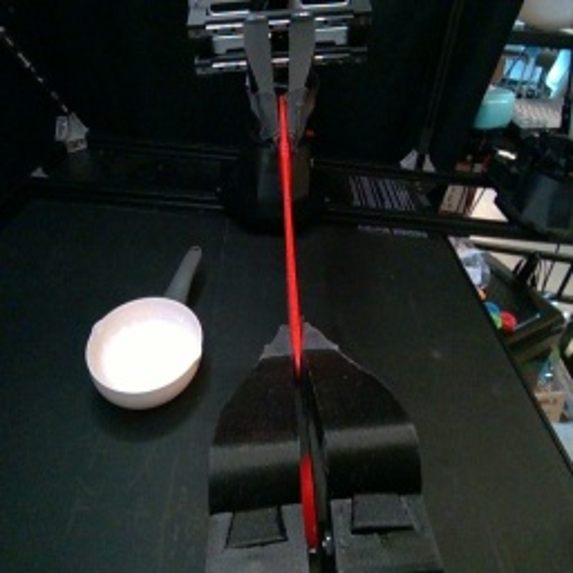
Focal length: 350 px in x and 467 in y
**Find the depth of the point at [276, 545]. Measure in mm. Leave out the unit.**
74

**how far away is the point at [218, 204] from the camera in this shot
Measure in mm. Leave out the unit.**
562

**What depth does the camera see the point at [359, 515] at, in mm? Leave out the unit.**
73

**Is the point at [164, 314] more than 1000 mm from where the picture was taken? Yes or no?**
no

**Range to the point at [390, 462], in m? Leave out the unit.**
0.073

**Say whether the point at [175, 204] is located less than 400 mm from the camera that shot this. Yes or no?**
no

